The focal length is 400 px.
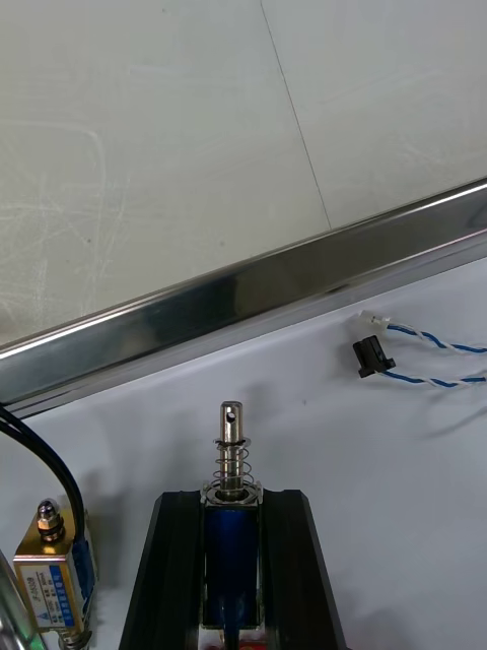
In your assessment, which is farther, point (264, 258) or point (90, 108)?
point (90, 108)

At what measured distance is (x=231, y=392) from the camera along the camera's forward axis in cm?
11.7

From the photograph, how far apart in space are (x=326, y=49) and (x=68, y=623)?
17.2cm

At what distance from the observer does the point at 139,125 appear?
109 millimetres

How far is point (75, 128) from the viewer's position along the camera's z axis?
0.107 metres

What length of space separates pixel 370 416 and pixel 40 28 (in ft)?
0.470

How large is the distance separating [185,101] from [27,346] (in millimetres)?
77

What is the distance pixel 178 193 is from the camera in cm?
11.2

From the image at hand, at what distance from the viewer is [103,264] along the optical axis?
0.112 meters

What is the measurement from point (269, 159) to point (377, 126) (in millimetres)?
34

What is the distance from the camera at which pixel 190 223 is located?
0.113 meters

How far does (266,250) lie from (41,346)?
6.5 centimetres

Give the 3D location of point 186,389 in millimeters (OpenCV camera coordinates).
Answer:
(-14, 21, 115)

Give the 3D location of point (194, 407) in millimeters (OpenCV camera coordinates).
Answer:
(-12, 27, 116)

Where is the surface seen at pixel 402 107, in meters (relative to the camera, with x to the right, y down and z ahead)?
(0.050, -0.061, 0.117)

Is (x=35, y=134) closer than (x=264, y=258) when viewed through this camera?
No

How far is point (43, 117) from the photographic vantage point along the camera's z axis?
0.106 metres

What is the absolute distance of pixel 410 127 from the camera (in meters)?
0.118

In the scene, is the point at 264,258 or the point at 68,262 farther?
the point at 68,262

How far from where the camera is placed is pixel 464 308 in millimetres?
123
